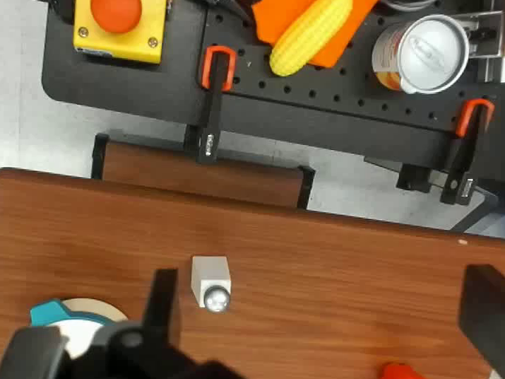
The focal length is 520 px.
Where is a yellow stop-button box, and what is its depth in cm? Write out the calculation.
Pixel: (124, 36)
Endpoints: (74, 14), (165, 20)
Apparent size = √((165 - 74)² + (20 - 14)²) = 91 px
Physical size ≈ 7.2 cm
Distance from the camera = focal length · physical size / apparent size = 520 · 7.2 / 91 = 41.1 cm
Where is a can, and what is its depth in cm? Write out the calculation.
Pixel: (424, 52)
Endpoints: (371, 54), (469, 54)
Apparent size = 469 - 371 = 98 px
Physical size ≈ 8.3 cm
Distance from the camera = focal length · physical size / apparent size = 520 · 8.3 / 98 = 44.0 cm
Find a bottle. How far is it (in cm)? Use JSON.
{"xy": [208, 281], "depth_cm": 49.6}
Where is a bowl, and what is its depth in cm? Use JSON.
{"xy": [78, 319], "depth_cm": 49.3}
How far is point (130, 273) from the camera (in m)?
0.539
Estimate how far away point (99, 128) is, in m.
1.197
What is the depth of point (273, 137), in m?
0.521
